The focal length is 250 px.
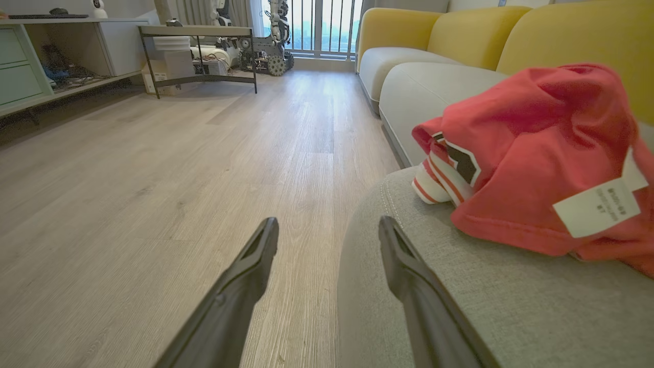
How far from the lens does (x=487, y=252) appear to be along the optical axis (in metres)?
0.191

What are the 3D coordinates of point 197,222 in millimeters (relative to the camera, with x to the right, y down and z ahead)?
(-373, 114, 734)

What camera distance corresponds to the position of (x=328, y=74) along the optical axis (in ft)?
9.640

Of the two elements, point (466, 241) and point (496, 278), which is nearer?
point (496, 278)

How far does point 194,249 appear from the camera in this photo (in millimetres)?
648

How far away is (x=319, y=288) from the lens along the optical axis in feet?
1.854

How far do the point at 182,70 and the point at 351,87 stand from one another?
4.669ft

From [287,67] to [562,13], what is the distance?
8.476 ft

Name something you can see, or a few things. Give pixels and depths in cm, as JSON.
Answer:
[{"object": "metal-framed table", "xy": [197, 32], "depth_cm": 169.8}, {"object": "wooden floor", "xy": [153, 168], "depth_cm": 98.3}]

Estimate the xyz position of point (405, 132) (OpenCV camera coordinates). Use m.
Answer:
(0.295, -0.188, 0.937)

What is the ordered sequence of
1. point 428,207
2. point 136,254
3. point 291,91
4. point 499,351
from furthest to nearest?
1. point 291,91
2. point 136,254
3. point 428,207
4. point 499,351

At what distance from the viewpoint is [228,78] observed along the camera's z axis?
204.0 centimetres

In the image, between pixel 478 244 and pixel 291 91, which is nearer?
pixel 478 244

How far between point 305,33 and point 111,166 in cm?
304.4

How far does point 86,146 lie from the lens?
3.715ft

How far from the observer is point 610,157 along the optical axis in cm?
13.2

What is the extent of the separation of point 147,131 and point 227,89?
983 mm

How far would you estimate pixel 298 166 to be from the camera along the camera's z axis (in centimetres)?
104.3
